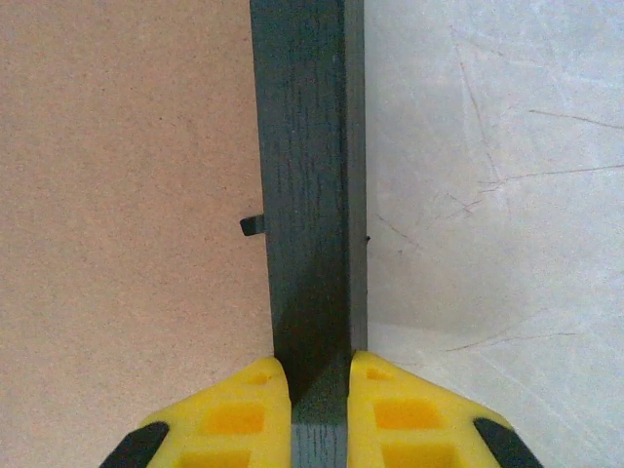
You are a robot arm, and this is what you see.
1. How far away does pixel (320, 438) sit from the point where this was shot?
It's about 9.1 centimetres away.
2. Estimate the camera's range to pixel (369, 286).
The depth is 10.6 centimetres.
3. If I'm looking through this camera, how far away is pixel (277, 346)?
It's roughly 8.9 centimetres from the lens.
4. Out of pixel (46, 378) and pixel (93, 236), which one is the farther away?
I'd go with pixel (46, 378).
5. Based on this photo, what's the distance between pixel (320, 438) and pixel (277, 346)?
Around 2.4 centimetres.
